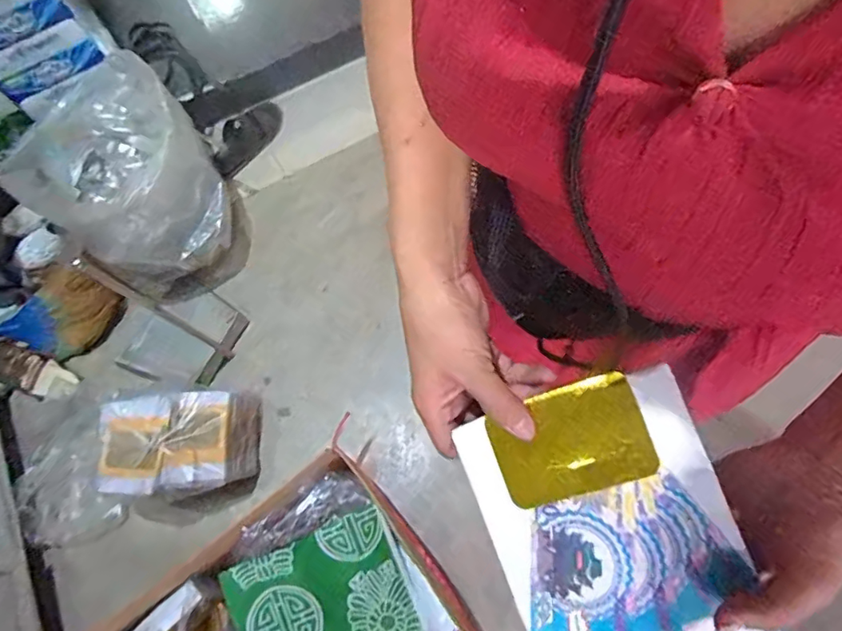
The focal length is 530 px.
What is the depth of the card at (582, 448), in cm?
33.8
